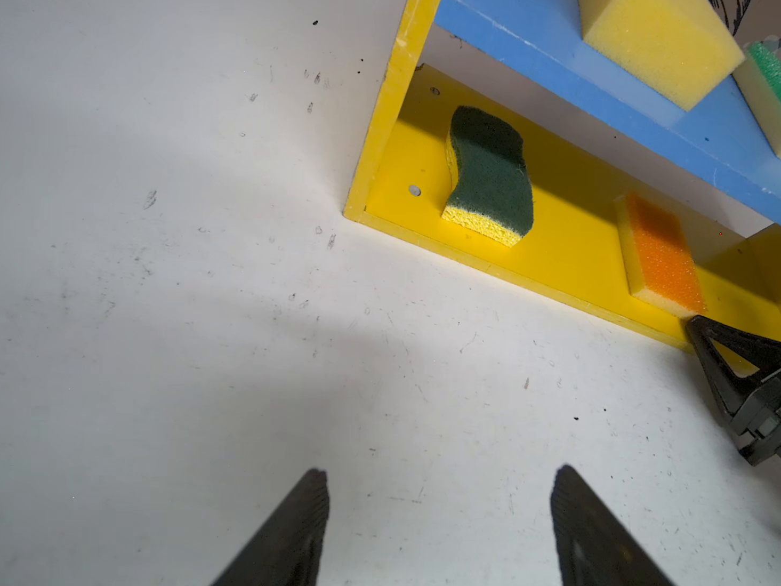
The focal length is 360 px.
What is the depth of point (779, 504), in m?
0.29
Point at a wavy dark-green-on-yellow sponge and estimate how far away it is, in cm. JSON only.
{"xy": [491, 196], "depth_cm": 26.6}
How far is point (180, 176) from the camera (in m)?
0.21
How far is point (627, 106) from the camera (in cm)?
16.5
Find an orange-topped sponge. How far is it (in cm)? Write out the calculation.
Position in the image: (655, 249)
Endpoints: (640, 198), (672, 314)
Apparent size = √((672 − 640)² + (314 − 198)²) = 120 px
True size ≈ 11.3 cm
Depth = focal length × true size / apparent size = 360 × 11.3 / 120 = 33.9 cm
